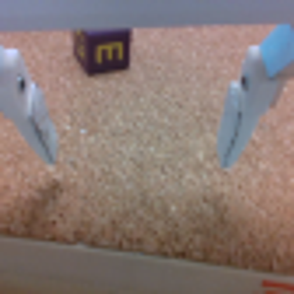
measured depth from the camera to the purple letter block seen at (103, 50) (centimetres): 27.8
